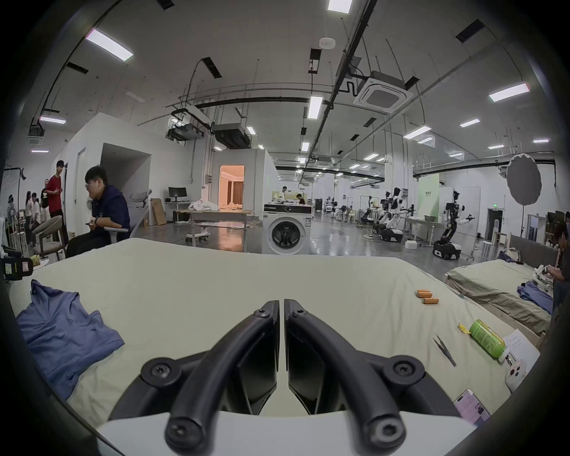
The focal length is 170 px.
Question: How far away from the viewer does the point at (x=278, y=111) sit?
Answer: 665cm

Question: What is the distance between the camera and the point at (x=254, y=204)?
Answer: 691cm

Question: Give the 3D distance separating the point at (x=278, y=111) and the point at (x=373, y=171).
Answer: 560cm

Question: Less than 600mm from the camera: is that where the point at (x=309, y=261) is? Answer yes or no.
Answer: No

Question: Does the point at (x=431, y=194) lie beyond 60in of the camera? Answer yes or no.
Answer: Yes

